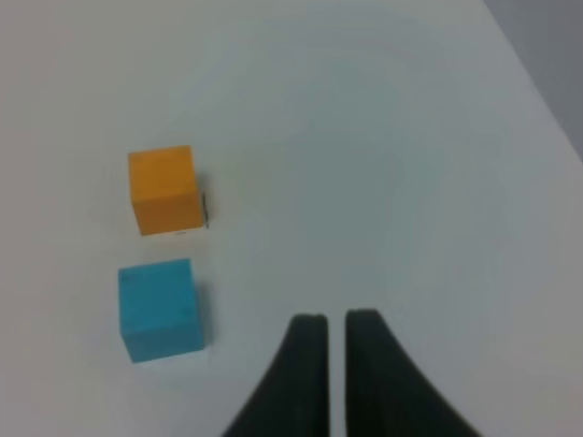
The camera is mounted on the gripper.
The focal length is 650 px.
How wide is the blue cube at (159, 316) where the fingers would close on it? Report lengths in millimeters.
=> 41mm
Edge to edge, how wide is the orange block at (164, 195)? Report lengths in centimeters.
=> 4.1cm
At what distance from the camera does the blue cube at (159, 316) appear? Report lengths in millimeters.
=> 359mm
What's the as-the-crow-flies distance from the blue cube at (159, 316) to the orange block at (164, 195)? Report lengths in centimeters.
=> 8.3cm
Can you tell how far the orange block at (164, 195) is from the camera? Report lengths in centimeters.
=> 41.0cm
